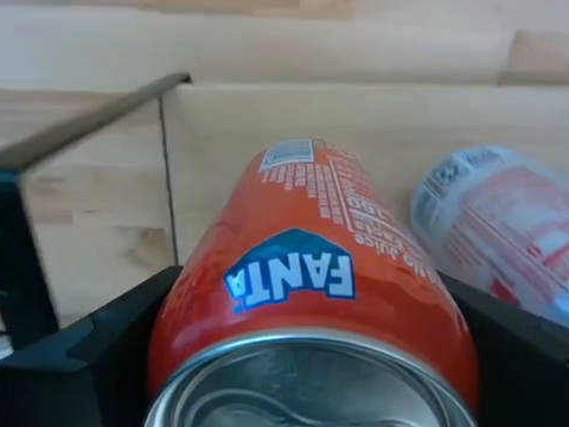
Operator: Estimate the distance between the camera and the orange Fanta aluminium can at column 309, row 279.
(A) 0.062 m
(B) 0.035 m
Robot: A
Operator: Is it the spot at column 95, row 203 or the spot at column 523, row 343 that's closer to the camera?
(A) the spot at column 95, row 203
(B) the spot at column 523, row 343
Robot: B
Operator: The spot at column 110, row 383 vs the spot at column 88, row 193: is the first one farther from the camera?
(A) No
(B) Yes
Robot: A
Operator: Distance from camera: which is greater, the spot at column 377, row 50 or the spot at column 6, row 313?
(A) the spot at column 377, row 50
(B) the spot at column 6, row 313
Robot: A
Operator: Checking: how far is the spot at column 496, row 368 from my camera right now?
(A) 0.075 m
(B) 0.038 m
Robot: A
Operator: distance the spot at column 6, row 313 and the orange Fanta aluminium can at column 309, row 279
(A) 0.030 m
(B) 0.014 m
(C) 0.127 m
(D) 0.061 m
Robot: D
